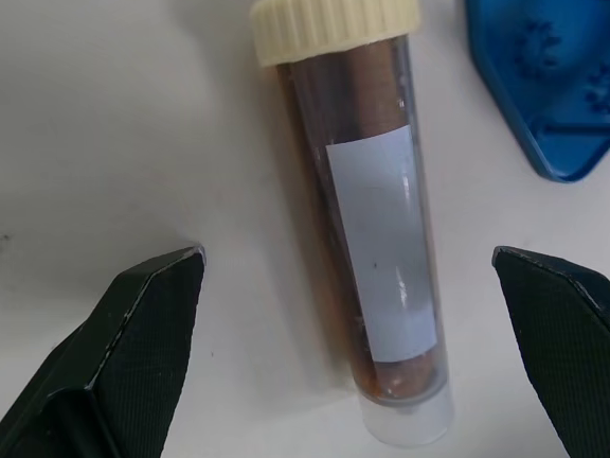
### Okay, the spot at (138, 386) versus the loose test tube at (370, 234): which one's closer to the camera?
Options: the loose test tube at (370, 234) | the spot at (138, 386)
the spot at (138, 386)

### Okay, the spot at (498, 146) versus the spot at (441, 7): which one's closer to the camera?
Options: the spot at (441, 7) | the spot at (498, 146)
the spot at (441, 7)

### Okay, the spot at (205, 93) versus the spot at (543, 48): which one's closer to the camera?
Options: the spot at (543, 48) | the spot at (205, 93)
the spot at (205, 93)

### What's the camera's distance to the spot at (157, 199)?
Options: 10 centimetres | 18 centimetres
10 centimetres

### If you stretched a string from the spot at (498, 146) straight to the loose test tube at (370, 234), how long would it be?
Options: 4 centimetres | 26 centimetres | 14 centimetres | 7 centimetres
7 centimetres

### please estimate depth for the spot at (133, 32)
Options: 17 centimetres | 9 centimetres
9 centimetres

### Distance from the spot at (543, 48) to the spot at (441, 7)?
4 centimetres.

